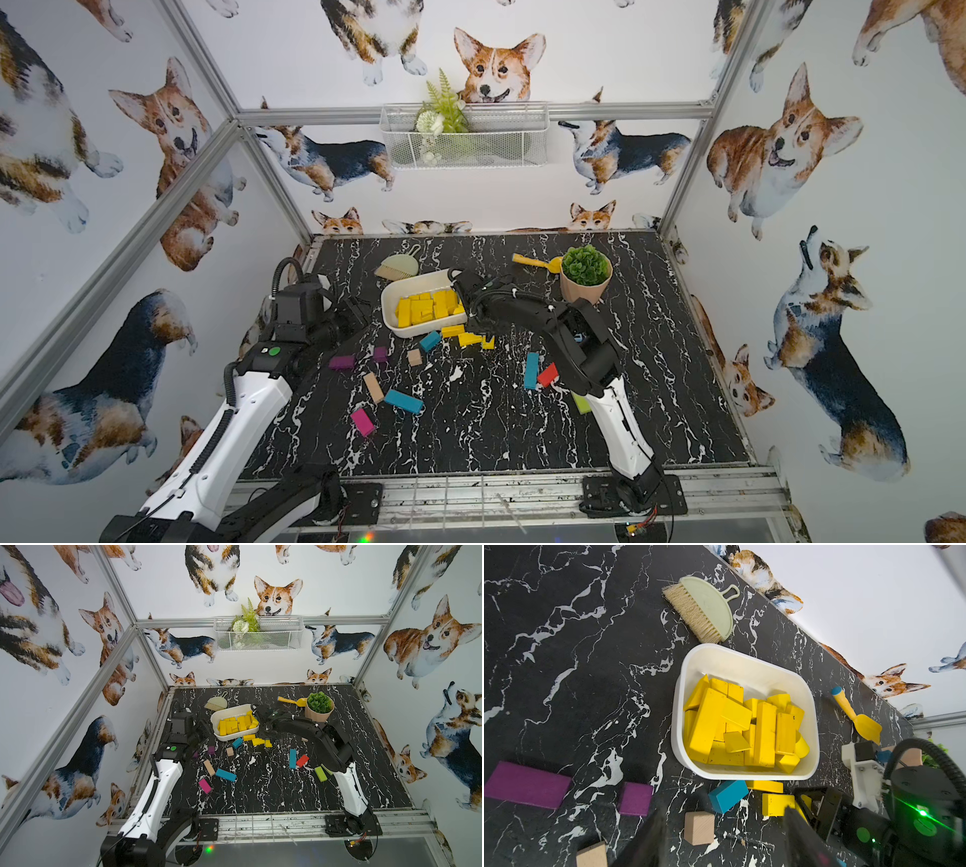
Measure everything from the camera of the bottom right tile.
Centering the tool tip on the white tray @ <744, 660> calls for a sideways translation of 1.1 inches right.
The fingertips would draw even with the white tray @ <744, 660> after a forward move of 9.7 inches.
